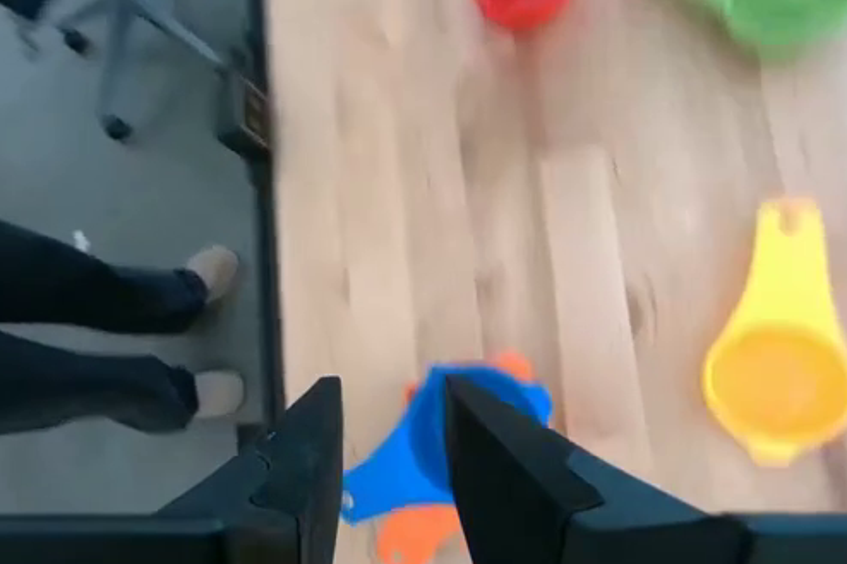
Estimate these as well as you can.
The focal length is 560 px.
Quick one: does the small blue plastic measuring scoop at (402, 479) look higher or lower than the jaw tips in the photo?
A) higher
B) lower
B
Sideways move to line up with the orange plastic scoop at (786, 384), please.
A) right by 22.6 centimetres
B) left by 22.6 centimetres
A
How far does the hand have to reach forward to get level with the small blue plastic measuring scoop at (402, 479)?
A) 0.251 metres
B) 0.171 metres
B
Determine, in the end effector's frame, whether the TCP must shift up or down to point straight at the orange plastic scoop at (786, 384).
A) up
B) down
B
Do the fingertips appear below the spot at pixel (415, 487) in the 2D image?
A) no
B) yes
A
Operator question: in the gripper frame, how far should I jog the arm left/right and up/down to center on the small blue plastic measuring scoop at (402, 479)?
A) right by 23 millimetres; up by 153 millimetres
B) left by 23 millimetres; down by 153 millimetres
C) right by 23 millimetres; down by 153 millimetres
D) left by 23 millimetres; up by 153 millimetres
C
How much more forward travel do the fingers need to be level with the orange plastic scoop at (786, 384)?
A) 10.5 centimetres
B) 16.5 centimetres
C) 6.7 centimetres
B
